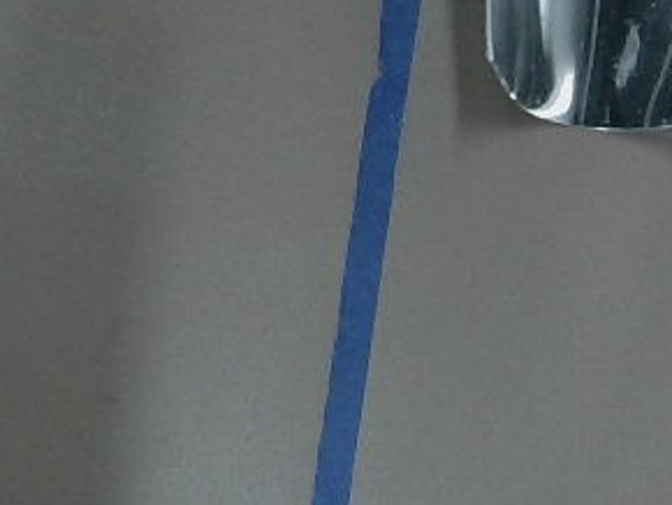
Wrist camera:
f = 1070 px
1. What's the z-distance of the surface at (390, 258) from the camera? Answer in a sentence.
The surface at (390, 258) appears at a camera distance of 11.4 in.
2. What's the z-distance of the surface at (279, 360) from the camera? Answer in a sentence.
The surface at (279, 360) appears at a camera distance of 11.4 in.
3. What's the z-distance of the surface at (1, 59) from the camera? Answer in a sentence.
The surface at (1, 59) appears at a camera distance of 10.8 in.
